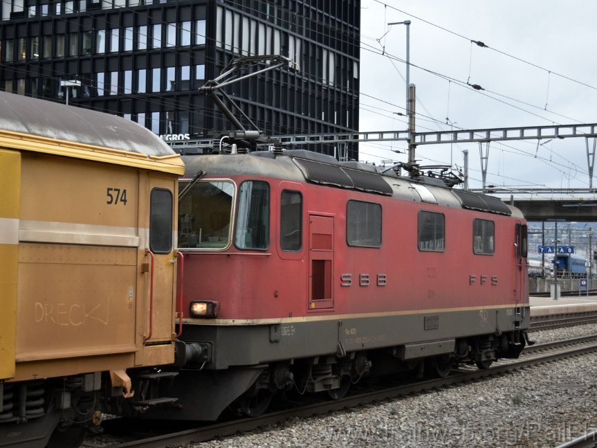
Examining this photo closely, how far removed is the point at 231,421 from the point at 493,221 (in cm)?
890

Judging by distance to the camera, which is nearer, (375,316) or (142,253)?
(142,253)

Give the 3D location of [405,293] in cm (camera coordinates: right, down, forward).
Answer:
(179, 115, 1421)

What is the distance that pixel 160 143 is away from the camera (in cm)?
932

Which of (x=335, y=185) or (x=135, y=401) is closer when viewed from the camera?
(x=135, y=401)

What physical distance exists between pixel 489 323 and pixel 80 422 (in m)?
10.9

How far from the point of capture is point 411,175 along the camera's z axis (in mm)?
16076

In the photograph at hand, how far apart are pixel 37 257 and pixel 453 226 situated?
991cm

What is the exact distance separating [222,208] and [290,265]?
1.23m

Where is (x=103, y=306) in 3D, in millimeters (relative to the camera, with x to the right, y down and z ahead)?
(-1916, 809, 8297)

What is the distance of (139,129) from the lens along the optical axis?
9264mm

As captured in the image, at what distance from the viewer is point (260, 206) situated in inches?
430

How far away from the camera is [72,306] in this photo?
26.1ft

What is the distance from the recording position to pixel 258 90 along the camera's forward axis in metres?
55.5

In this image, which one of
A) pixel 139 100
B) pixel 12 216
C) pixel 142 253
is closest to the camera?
pixel 12 216

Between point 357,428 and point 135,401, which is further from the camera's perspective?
point 357,428

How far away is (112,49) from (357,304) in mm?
43763

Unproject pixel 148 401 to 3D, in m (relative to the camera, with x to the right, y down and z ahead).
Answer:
(-1.59, 1.89, 8.97)

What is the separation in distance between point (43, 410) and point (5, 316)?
3.72ft

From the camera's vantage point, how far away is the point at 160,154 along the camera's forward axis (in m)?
9.19

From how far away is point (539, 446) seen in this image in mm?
10554

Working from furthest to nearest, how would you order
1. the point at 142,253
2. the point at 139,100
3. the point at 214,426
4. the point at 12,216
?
the point at 139,100 → the point at 214,426 → the point at 142,253 → the point at 12,216

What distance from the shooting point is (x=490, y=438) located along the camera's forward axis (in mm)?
10994
